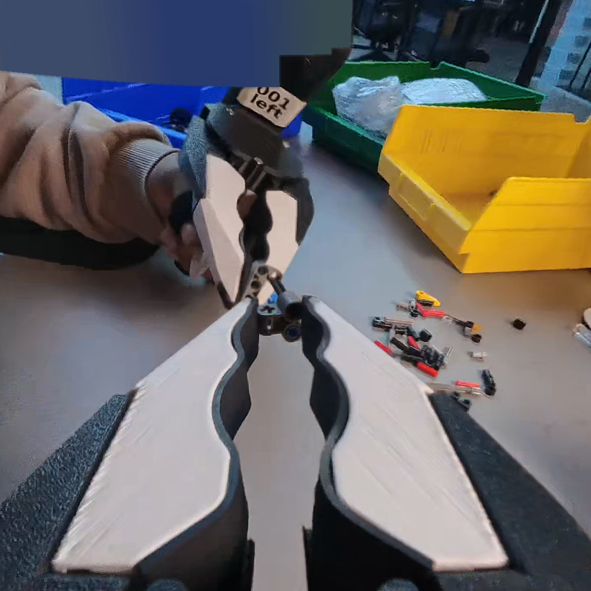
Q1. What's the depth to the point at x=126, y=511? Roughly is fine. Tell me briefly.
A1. Its depth is about 7 centimetres.

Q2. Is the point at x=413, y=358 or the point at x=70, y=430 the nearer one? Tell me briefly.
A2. That's the point at x=70, y=430.

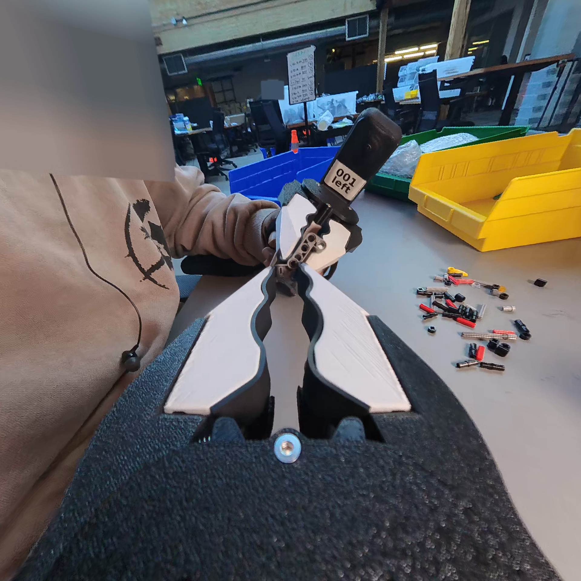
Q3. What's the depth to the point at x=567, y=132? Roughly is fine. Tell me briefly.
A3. Its depth is about 372 centimetres.

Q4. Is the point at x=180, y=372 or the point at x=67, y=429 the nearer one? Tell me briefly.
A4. That's the point at x=180, y=372.

